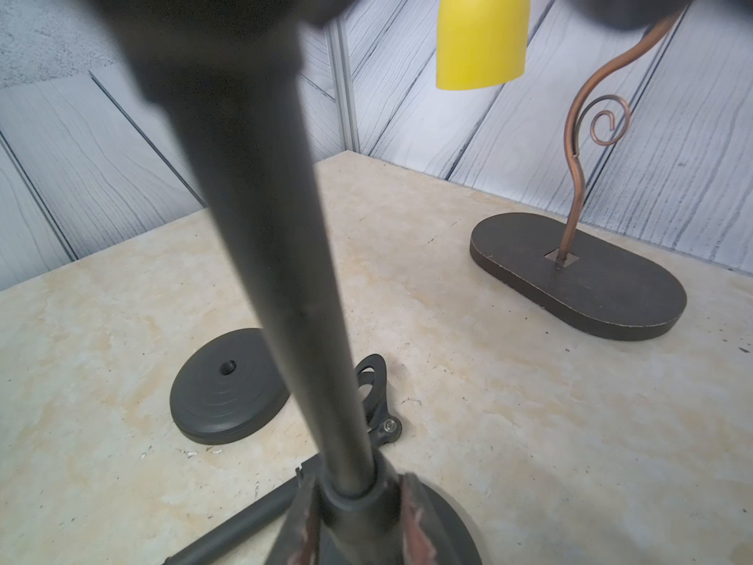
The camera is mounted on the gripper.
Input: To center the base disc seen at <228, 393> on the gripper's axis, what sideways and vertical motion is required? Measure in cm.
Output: left 11.6 centimeters; down 9.8 centimeters
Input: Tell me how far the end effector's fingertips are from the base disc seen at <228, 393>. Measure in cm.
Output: 21.0 centimeters
